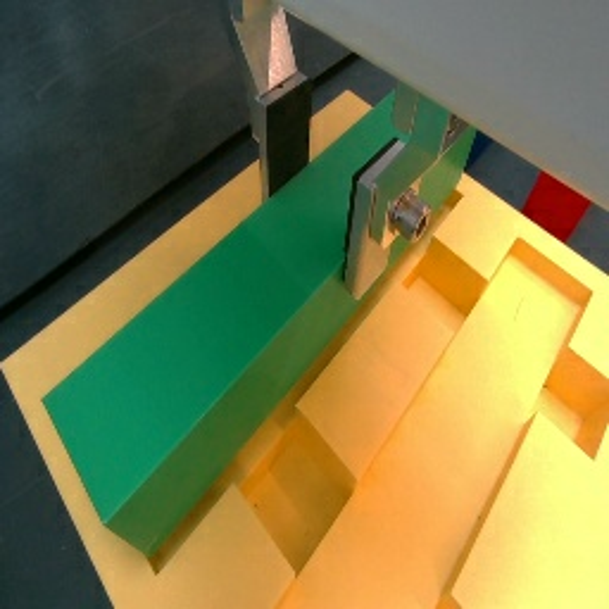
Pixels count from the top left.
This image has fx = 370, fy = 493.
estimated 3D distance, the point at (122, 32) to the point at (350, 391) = 24.3 centimetres
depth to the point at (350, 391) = 15.5 centimetres
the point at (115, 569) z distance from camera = 12.3 centimetres
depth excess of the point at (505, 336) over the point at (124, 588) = 5.9 centimetres
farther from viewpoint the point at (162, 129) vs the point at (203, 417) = The point at (162, 129)
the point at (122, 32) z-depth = 25.5 centimetres
